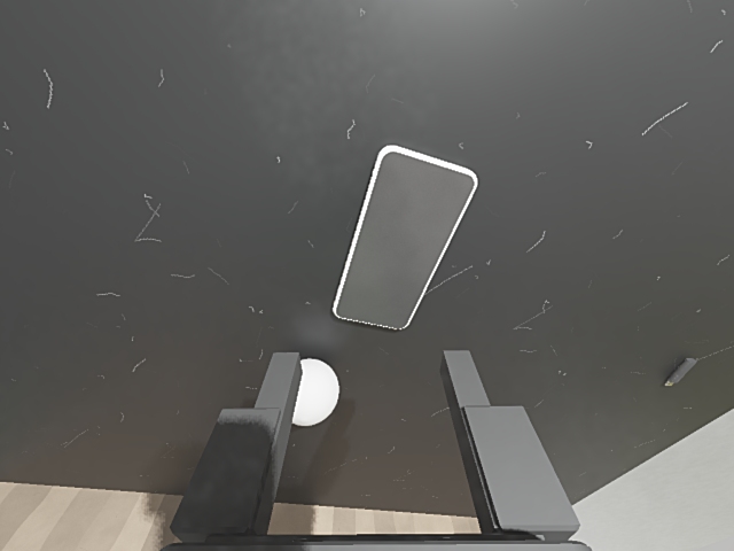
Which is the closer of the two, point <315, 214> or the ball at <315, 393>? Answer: point <315, 214>
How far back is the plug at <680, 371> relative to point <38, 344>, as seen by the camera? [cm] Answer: 5.3
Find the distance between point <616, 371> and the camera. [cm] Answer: 31.5
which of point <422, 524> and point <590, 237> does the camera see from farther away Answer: point <422, 524>
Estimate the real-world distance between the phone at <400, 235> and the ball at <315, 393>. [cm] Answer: 14.8
